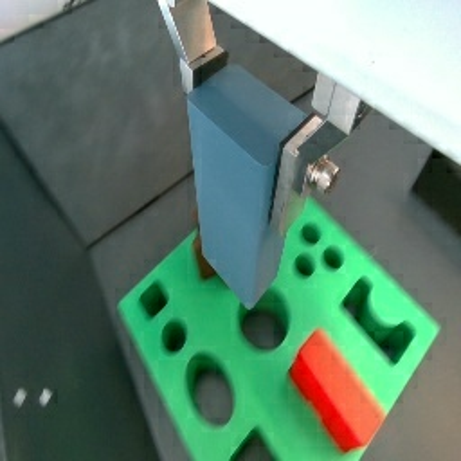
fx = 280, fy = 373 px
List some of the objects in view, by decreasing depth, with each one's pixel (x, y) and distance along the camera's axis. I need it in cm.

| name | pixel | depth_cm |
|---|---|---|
| green shape sorting board | [182, 325] | 29.6 |
| red block | [321, 373] | 21.0 |

